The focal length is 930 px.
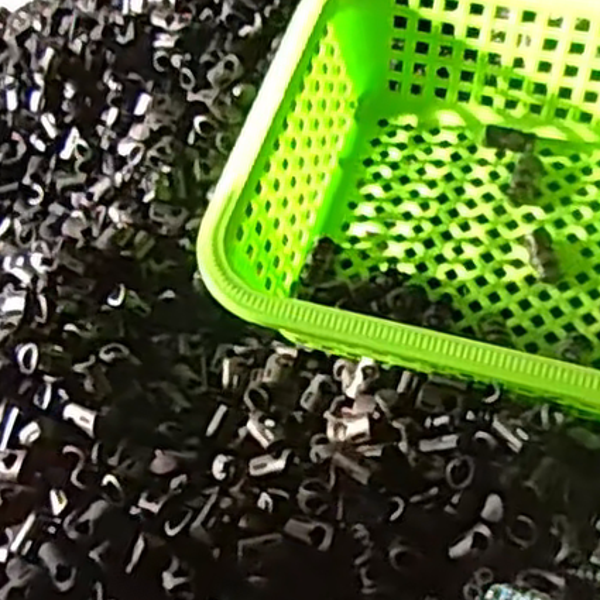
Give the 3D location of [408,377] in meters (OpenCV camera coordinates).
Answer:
(0.048, 0.035, 0.421)

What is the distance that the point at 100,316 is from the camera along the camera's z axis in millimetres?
448

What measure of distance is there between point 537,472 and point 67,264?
0.792ft

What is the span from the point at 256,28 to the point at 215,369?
0.678ft

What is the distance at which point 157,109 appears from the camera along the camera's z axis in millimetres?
520

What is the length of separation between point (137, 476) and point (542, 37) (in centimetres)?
30.1

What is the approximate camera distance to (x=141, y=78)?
528 millimetres

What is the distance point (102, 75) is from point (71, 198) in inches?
3.11

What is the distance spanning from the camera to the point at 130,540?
0.36 meters

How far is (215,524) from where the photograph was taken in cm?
36.8

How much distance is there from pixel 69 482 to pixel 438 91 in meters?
0.29

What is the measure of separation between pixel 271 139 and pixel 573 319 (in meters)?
0.17

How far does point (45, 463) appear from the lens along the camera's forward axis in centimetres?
39.1

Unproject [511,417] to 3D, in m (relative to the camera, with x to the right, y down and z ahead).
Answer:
(0.090, 0.050, 0.402)

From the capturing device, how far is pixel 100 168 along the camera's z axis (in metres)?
0.52

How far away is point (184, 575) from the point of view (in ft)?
1.19

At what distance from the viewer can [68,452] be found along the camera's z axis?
0.39 m

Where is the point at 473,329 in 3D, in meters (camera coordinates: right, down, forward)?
(0.084, 0.014, 0.458)
